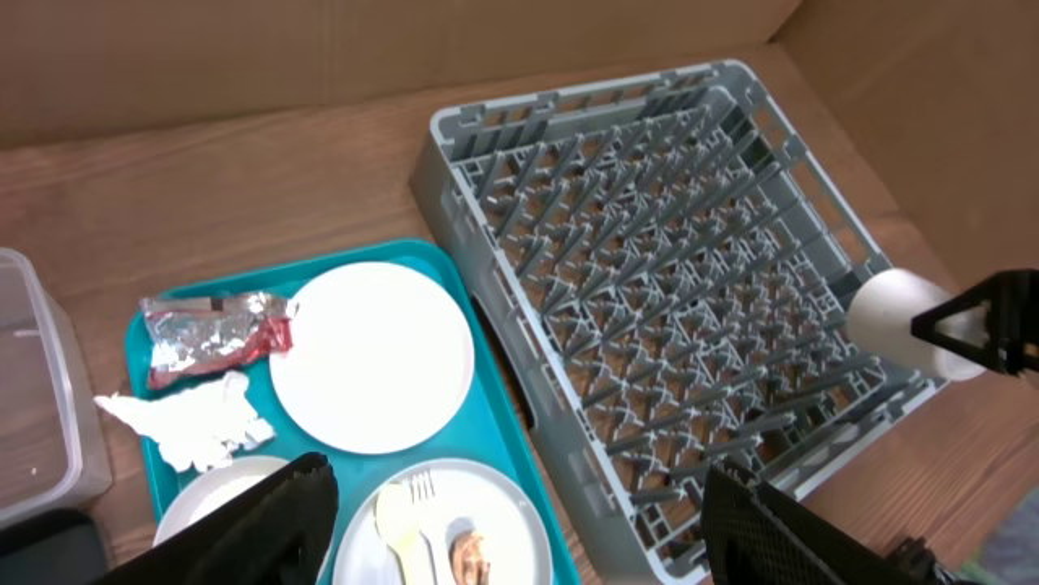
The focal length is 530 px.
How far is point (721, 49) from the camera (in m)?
0.91
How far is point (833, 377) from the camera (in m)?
0.66
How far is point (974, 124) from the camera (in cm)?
77.5
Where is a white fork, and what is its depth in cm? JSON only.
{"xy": [424, 494], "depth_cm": 47.1}
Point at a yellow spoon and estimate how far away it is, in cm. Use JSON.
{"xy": [398, 520], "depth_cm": 45.3}
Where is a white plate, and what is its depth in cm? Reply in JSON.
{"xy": [374, 372], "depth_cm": 50.5}
